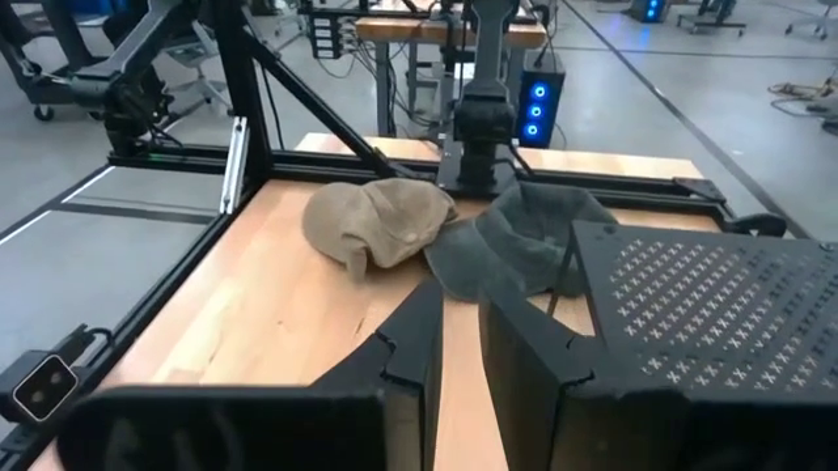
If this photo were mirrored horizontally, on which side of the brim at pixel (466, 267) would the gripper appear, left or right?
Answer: right
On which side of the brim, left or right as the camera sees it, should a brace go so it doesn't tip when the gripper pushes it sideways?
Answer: right
